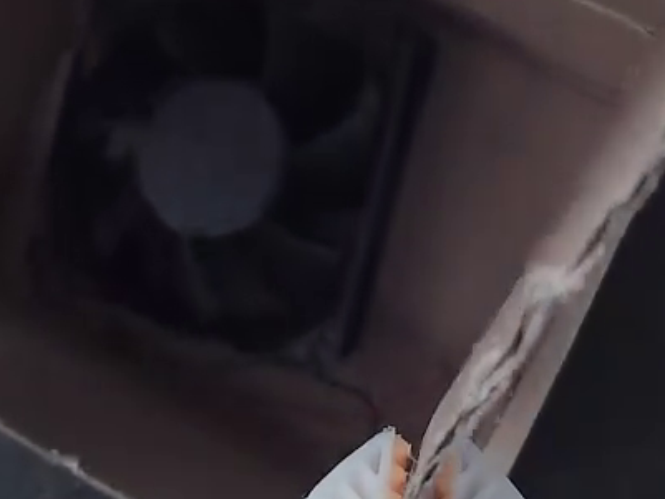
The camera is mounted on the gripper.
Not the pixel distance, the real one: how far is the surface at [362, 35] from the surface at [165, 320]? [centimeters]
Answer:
approximately 9.6 cm
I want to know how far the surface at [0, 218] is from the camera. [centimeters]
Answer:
approximately 27.3 cm
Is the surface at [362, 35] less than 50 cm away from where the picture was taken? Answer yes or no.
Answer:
yes
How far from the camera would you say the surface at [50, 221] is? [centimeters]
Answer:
approximately 26.4 cm
